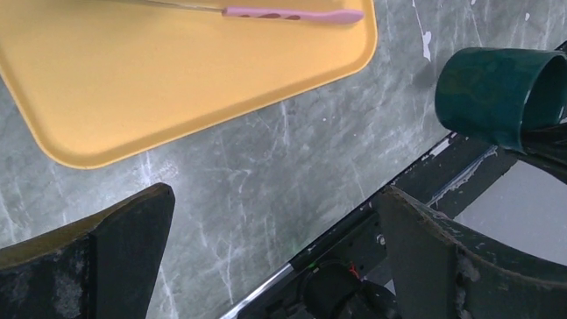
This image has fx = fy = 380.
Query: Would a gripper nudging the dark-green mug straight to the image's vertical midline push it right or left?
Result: left
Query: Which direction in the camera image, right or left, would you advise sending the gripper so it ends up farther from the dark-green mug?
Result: left
